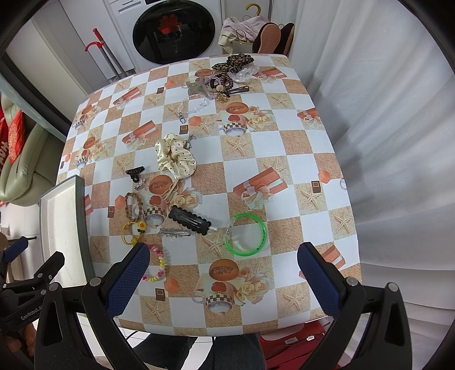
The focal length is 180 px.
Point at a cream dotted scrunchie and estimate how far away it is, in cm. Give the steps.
Position in the image: (175, 156)
Edges: (157, 163), (189, 151)
Apparent span = sqrt((189 - 157)^2 + (163 - 151)^2) = 34 px
Physical span: about 6.6 cm
Distance from the camera = focal length * physical span / apparent span = 180 * 6.6 / 34 = 34.9 cm
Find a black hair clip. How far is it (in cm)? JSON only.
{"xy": [189, 220], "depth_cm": 31.3}
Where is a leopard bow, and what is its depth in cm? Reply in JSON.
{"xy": [236, 63], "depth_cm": 37.2}
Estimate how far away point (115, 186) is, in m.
0.346
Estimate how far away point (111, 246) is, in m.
0.311
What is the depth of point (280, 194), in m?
0.324
